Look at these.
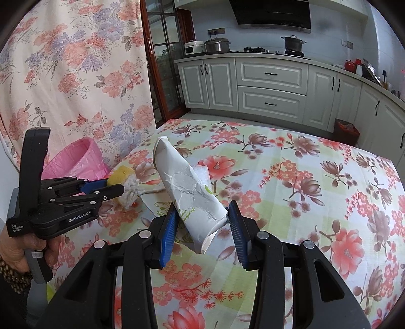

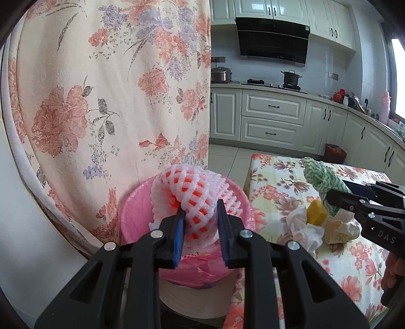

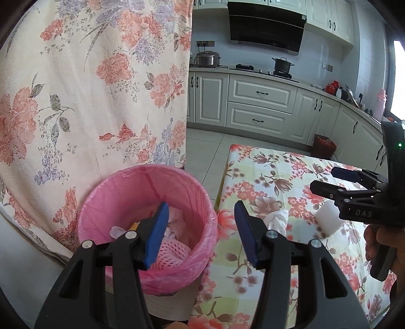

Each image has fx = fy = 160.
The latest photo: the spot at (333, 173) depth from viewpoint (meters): 0.198
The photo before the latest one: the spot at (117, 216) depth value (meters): 0.260
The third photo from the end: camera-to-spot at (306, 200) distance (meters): 0.216
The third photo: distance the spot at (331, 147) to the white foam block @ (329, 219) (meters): 1.545
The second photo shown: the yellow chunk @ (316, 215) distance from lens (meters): 0.245
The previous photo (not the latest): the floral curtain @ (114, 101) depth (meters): 0.245
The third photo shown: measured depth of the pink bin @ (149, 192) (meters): 0.355
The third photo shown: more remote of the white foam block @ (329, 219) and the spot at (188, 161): spot at (188, 161)
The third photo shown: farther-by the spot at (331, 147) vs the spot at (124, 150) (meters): 0.892
